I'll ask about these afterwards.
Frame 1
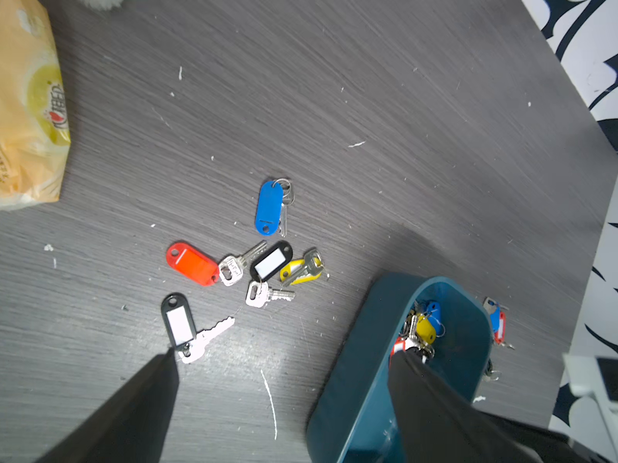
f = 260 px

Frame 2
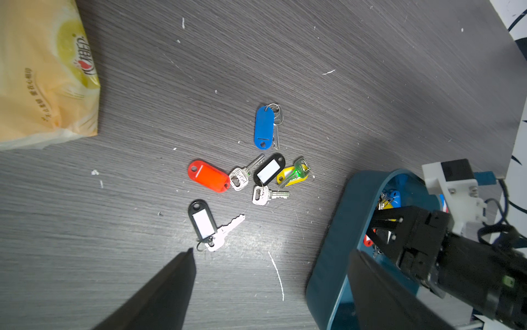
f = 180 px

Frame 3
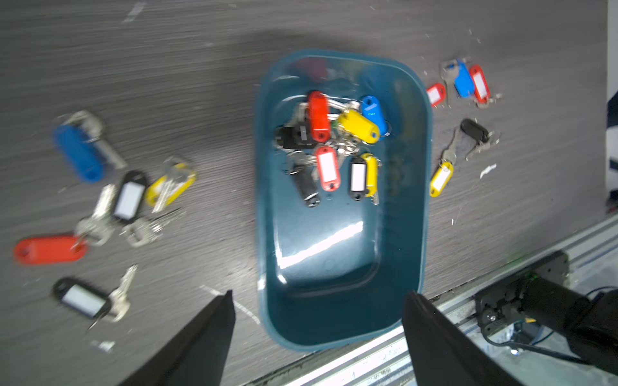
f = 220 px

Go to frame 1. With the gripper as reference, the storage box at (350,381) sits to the right.
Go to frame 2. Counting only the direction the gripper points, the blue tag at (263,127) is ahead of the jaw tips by 153 mm.
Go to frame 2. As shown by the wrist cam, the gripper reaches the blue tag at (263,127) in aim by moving up.
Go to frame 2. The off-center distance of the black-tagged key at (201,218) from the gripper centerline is 75 mm left.
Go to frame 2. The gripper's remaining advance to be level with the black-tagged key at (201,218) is 95 mm.
